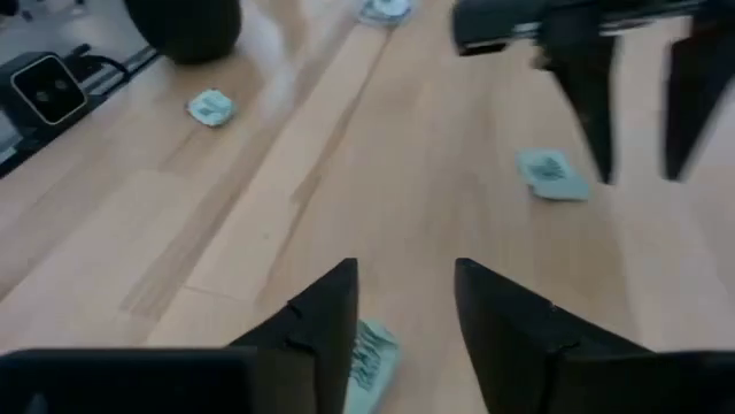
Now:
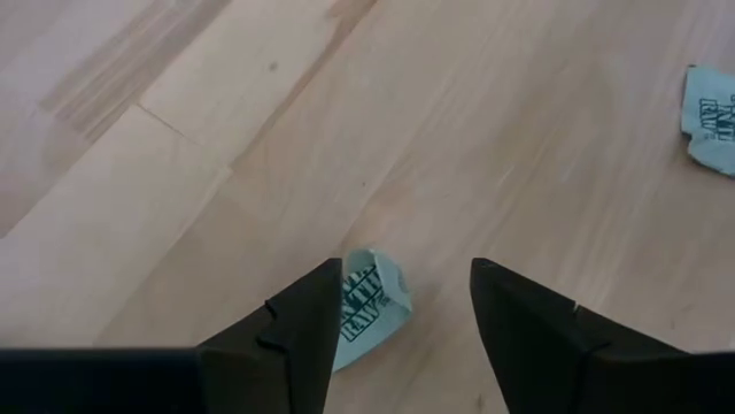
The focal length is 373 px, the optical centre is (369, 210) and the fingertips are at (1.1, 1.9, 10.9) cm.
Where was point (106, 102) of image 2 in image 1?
[164, 291]
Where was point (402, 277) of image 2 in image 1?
[389, 332]
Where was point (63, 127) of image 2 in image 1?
[137, 317]
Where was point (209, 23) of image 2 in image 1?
[221, 225]
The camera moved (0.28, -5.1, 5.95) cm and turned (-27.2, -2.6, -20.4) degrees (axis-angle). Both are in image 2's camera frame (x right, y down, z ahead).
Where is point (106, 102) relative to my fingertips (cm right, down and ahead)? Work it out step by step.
Same point in image 1: (164, 291)
Lens distortion: small
Corrected for the turn = (164, 291) rotated by (27.2, 2.6, 20.4) degrees = (191, 37)
Parallax in x = 191 − 106 = 85 px
Pixels from centre = 191 − 369 = -178 px
Depth = (focal length × move right − pixels from centre × move ahead) / parallax = (373 × 0.28 − (-178) × 5.95) / 85 = (104.44 − (-1059.1)) / 85 = 1163.54 / 85 = 13.7 cm
Right of the camera = (x − centre x) × depth / focal length = (106 − 369) × 13.7 / 373 = -9.7 cm
Down from the camera = (y − centre y) × depth / focal length = (102 − 210) × 13.7 / 373 = -4.0 cm
From the fingertips = (right, down, depth) − fingertips = (-9.7, -4.0, 13.7) − (1.1, 1.9, 10.9) = (-10.8, -5.9, 2.8) cm
Is that point where the fingertips would close? no
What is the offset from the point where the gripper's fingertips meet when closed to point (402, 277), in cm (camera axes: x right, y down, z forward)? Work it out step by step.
Same point in image 1: (389, 332)
Lens distortion: small
Corrected for the turn = (389, 332) rotated by (27.2, 2.6, 20.4) degrees = (394, 156)
Parallax in y = 156 − 277 = -121 px
Pixels from centre = 156 − 210 = -54 px
Depth = (focal length × move down − pixels from centre × move ahead) / parallax = (373 × (-5.1) − (-54) × 5.95) / (-121) = (-1902.3 − (-321.3)) / (-121) = -1581 / (-121) = 13.1 cm
Right of the camera = (x − centre x) × depth / focal length = (402 − 369) × 13.1 / 373 = 1.2 cm
Down from the camera = (y − centre y) × depth / focal length = (277 − 210) × 13.1 / 373 = 2.4 cm
From the fingertips = (right, down, depth) − fingertips = (1.2, 2.4, 13.1) − (1.1, 1.9, 10.9) = (0.1, 0.5, 2.2) cm
Is that point where the fingertips would close? no
